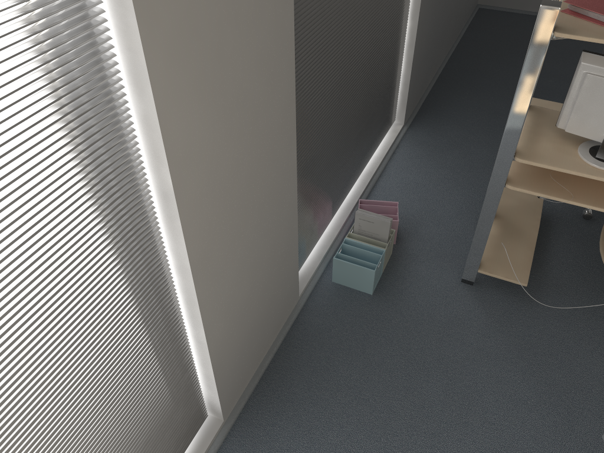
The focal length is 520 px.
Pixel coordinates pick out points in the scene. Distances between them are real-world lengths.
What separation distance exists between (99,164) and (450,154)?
3213 mm

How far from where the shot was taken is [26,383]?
1.25 meters

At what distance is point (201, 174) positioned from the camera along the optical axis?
1.59 m

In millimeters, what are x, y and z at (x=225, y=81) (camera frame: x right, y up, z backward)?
(-229, 436, -1569)

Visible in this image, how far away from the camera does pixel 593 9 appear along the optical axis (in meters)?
2.08

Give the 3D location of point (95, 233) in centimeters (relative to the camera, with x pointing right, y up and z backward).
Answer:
(-52, -2, -132)

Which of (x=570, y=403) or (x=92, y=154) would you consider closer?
(x=92, y=154)

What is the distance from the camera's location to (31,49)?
1.03 meters

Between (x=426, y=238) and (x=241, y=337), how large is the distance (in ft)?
5.04

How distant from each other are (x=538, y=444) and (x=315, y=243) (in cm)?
154

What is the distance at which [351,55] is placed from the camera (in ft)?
9.12

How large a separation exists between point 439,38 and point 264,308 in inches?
131

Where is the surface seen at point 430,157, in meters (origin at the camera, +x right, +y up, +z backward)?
(0.98, 0.53, -3.98)

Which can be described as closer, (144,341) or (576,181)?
(144,341)

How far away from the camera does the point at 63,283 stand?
4.17 ft

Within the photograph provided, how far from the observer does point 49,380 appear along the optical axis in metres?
1.32

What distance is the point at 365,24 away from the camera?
113 inches

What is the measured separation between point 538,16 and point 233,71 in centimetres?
124

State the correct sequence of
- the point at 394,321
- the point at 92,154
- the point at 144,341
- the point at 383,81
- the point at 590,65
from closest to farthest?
1. the point at 92,154
2. the point at 144,341
3. the point at 590,65
4. the point at 394,321
5. the point at 383,81

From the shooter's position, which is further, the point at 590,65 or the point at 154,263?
the point at 590,65

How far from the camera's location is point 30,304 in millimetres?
1197

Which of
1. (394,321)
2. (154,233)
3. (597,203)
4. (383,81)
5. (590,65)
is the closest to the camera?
(154,233)

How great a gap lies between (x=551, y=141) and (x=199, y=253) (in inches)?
70.7
